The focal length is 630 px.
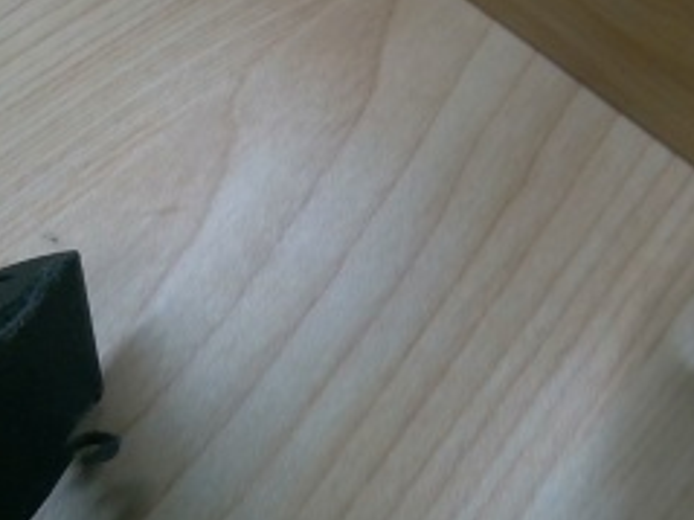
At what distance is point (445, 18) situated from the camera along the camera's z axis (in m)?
0.126

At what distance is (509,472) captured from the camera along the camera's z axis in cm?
8.9

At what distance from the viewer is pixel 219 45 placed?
0.124m

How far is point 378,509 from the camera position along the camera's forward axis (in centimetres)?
8.7

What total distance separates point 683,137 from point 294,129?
6.9 centimetres

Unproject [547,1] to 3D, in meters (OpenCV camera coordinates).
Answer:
(0.036, -0.046, 0.115)

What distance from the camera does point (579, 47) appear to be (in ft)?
0.380

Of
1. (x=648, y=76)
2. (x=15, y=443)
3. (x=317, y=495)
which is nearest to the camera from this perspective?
(x=15, y=443)

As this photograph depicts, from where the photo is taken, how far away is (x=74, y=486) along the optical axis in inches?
3.49

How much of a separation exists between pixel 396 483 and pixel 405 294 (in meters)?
0.029

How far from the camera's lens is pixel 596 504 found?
8.7 cm

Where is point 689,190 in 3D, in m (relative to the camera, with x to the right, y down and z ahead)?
(0.060, -0.012, 0.109)

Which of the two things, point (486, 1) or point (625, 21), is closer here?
point (625, 21)

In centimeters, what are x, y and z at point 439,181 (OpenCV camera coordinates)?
(1.6, -1.3, 11.0)

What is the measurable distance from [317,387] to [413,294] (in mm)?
21

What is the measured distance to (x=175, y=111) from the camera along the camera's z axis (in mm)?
117

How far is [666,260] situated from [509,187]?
0.093ft

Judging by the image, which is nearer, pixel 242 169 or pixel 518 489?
pixel 518 489

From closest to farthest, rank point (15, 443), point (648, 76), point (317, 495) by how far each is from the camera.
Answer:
point (15, 443)
point (317, 495)
point (648, 76)

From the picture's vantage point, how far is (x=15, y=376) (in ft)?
0.220

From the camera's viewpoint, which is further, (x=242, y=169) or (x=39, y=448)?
(x=242, y=169)

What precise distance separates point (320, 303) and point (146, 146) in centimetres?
4.3
